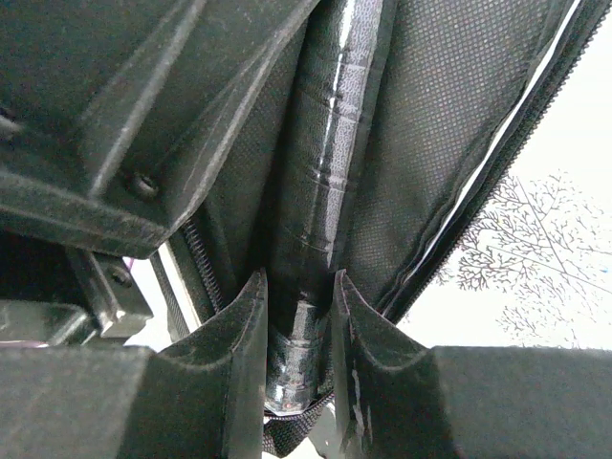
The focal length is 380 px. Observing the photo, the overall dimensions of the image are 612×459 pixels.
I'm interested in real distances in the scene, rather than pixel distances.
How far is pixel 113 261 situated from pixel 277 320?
0.076 m

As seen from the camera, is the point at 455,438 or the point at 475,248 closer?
the point at 455,438

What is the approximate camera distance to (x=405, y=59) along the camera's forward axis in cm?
11.6

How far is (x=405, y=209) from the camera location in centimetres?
12.6

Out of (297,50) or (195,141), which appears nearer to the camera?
(195,141)

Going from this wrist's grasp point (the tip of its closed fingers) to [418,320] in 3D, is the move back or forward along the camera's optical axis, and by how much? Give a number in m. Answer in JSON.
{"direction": "forward", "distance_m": 0.023}

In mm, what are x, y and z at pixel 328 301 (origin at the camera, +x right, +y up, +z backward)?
(8, -25, -141)

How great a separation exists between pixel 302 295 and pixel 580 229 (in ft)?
0.307

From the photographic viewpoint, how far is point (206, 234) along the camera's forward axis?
0.137m

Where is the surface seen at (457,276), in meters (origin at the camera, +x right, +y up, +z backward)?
(0.062, -0.018, -0.152)

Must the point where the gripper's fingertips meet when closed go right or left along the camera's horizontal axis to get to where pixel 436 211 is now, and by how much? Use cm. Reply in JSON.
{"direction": "right", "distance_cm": 4.4}

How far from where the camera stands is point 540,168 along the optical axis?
0.396ft

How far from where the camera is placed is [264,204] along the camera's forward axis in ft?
0.451

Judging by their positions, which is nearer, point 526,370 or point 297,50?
point 526,370

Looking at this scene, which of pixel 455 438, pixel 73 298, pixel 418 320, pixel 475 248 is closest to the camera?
pixel 455 438

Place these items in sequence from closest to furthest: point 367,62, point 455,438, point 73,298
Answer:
point 455,438 → point 73,298 → point 367,62

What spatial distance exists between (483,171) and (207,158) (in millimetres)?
84

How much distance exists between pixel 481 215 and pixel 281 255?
0.075 m

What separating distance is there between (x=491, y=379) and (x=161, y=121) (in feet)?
0.242

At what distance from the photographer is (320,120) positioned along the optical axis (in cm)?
11.7

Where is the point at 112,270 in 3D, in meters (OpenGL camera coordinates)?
(-0.039, -0.007, -0.074)

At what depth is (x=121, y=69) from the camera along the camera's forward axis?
0.219 feet

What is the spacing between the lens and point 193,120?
0.271 ft

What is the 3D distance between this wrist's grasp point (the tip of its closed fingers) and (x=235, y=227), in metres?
0.034

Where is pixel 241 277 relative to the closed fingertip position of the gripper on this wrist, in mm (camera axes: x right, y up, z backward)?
(-24, 2, 0)

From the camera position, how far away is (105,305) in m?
0.069

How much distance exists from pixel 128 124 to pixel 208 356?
4.4cm
